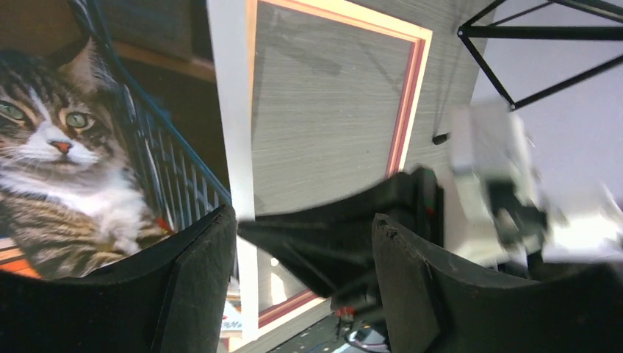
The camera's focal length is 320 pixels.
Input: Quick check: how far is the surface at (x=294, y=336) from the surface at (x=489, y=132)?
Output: 20in
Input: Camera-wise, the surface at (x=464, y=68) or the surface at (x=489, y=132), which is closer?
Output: the surface at (x=489, y=132)
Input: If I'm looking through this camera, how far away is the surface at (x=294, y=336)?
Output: 21in
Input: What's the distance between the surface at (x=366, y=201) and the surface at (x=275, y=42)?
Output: 9in
